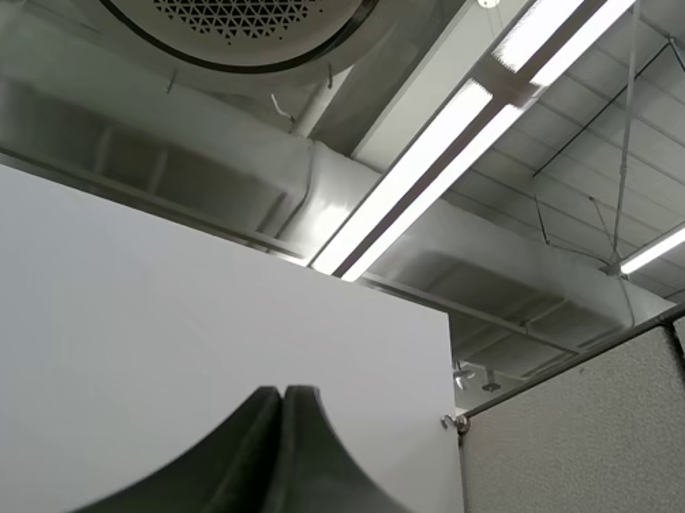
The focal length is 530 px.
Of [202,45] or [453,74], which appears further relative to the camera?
[453,74]

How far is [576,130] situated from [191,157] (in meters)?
1.602

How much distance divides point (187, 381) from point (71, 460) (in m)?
0.113

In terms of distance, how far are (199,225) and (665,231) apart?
2287mm

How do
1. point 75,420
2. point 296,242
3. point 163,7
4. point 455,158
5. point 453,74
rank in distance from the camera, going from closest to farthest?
point 75,420
point 163,7
point 455,158
point 453,74
point 296,242

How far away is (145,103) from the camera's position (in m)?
1.861

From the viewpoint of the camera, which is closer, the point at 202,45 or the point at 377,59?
the point at 202,45

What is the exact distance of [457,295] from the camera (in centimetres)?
244.5

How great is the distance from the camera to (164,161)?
1.962 m

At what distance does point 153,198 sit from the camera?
212.4 cm

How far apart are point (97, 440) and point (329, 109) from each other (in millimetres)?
1924

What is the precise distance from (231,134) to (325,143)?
0.492 metres

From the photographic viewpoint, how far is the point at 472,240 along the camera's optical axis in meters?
2.310

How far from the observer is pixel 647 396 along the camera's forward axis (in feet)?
1.438

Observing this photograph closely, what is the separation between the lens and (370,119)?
87.08 inches

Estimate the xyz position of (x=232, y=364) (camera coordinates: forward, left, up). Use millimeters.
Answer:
(518, 108, -107)

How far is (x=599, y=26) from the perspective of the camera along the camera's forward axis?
133.6 centimetres

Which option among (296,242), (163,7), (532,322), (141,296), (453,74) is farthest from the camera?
(532,322)

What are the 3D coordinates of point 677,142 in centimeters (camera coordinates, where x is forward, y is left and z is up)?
(225.4, -144.2, 49.1)

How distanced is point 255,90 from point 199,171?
2.030 feet

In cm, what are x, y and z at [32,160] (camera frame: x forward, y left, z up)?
(198.2, 116.6, 36.2)

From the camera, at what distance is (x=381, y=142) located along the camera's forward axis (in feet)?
7.436

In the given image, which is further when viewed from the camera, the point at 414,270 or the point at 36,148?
the point at 414,270
